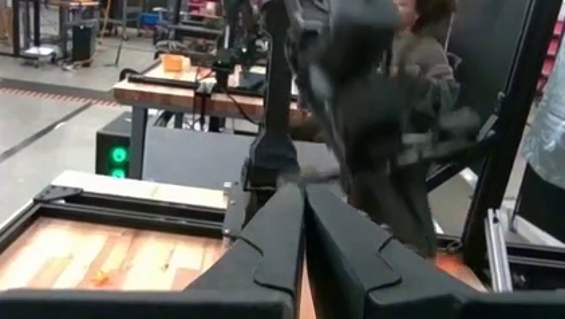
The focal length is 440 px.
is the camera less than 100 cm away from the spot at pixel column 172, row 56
no
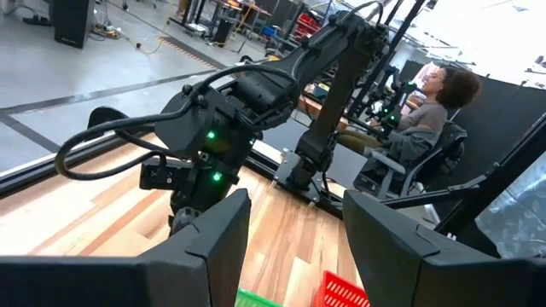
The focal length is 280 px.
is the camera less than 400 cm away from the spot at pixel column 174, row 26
no
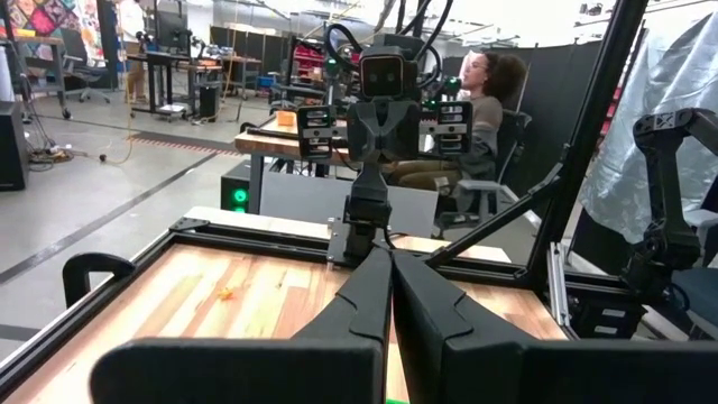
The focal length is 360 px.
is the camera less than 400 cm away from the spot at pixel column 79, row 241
yes
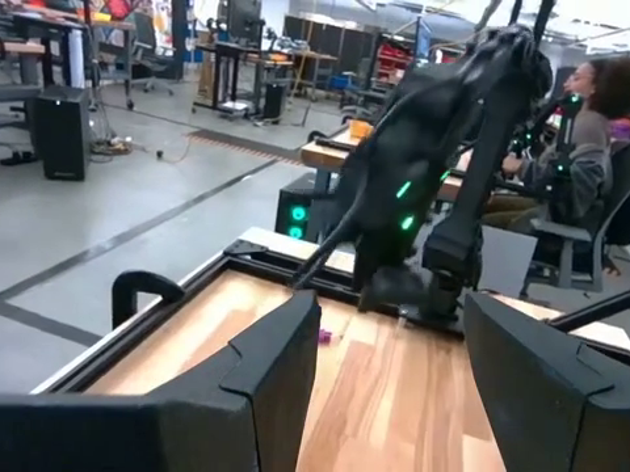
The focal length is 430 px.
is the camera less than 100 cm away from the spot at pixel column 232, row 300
yes
